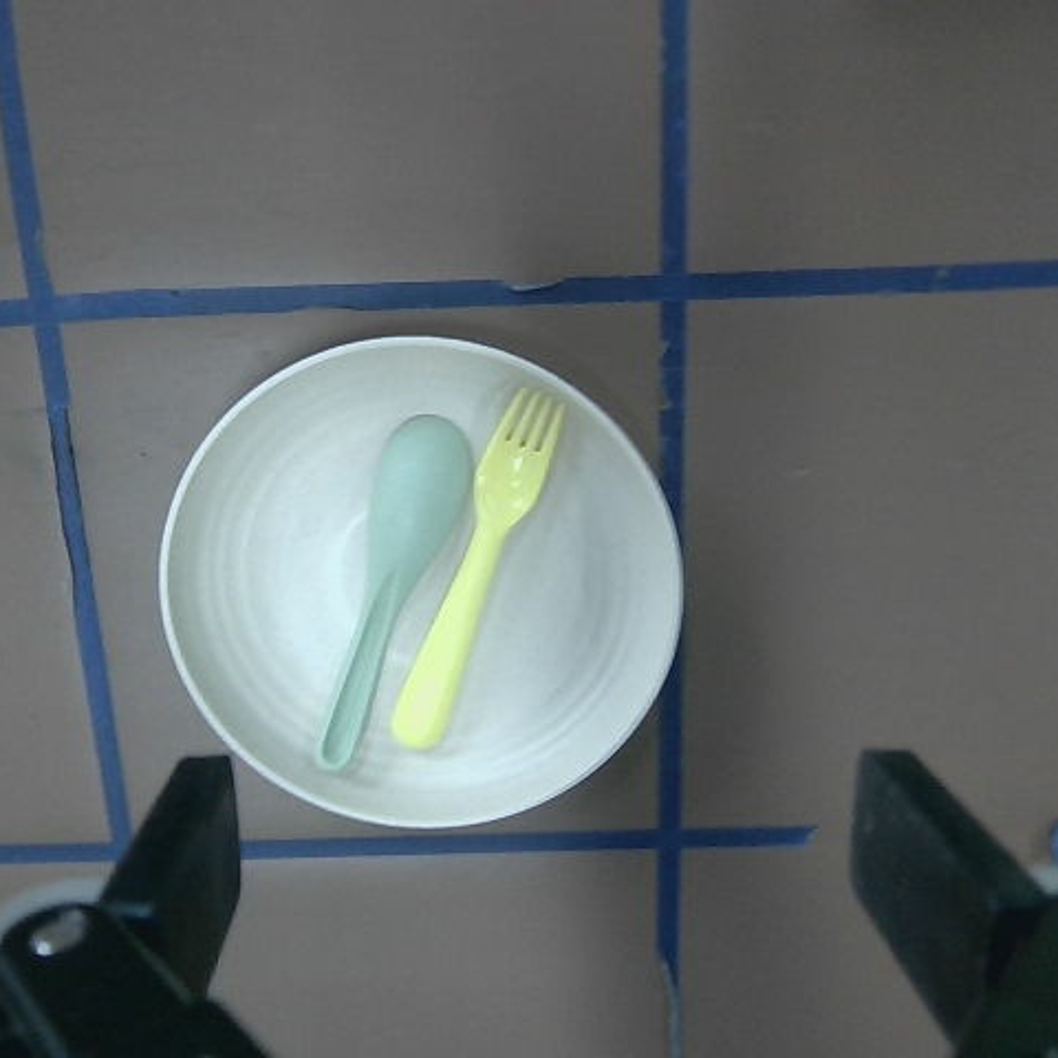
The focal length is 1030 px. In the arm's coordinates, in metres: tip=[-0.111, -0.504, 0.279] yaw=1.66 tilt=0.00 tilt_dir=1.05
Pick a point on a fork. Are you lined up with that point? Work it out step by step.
Fork: at (519, 457)
Where the gripper would land: (511, 492)
Offset right in the picture ≈ 0.002 m
Offset up in the picture ≈ 0.014 m
Picture right, in the arm's axes = (cos(yaw), sin(yaw)) = (cos(1.66), sin(1.66)) = (-0.089, 0.996)
Picture up, in the arm's axes = (-sin(yaw), cos(yaw)) = (-0.996, -0.089)
Move = offset right * picture right + offset up * picture up = 0.002 * (-0.089, 0.996) + 0.014 * (-0.996, -0.089) = (-0.014, 0.001) m
New position = tip + move = (-0.111, -0.504) + (-0.014, 0.001) = (-0.125, -0.503) m
Length of the move = sqrt((-0.014)^2 + 0.001^2) = 0.014 m
Lined up (within 0.02 m)? 0.014 < 0.02, so yes
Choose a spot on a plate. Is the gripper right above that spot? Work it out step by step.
Plate: at (263, 560)
Where the gripper would land: (511, 492)
Offset right in the picture ≈ -0.102 m
Offset up in the picture ≈ -0.029 m
Picture right, in the arm's axes = (cos(yaw), sin(yaw)) = (cos(1.66), sin(1.66)) = (-0.089, 0.996)
Picture up, in the arm's axes = (-sin(yaw), cos(yaw)) = (-0.996, -0.089)
Move = offset right * picture right + offset up * picture up = -0.102 * (-0.089, 0.996) + (-0.029) * (-0.996, -0.089) = (0.038, -0.099) m
New position = tip + move = (-0.111, -0.504) + (0.038, -0.099) = (-0.073, -0.603) m
Length of the move = sqrt(0.038^2 + (-0.099)^2) = 0.106 m
Lined up (within 0.02 m)? 0.106 >= 0.02, so no
